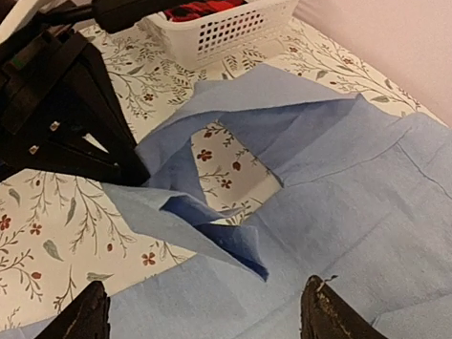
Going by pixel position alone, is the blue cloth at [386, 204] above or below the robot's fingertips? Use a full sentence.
The blue cloth at [386, 204] appears above the robot's fingertips in the 2D image.
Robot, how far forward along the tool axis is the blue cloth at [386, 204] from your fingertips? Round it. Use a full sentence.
Depth-wise, along the approach, the blue cloth at [386, 204] lies in front of the fingers by 7 inches.
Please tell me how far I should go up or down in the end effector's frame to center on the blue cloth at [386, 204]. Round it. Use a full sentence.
The TCP, moving up or down in the gripper's own frame to center on the blue cloth at [386, 204], needs to go 5 inches down.
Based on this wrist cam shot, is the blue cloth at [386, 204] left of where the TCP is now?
No.
